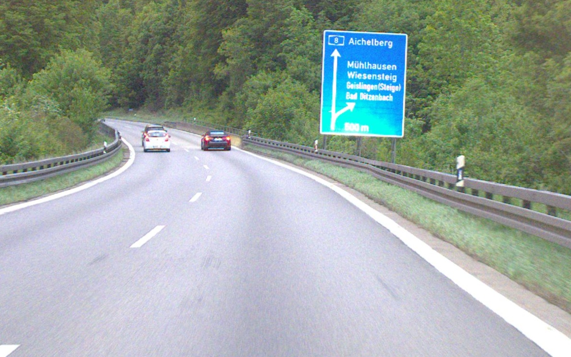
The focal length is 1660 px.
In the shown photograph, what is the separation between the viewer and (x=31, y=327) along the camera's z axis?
14157 mm

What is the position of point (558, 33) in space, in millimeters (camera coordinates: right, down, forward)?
(7979, -4207, 48361)

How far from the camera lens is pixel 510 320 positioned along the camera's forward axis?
47.1 ft

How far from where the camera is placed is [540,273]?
17822 mm

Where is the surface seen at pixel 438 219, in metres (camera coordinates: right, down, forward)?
(2.75, 0.74, 29.81)

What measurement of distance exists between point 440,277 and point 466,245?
5928 millimetres

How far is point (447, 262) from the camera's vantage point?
69.6 ft

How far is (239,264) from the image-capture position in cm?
2124

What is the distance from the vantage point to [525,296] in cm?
1680

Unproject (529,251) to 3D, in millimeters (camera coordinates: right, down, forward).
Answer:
(2933, 867, 19883)

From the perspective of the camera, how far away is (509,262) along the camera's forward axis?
66.4 feet

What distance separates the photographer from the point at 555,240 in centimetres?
2005

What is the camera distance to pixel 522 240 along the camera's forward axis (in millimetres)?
22233
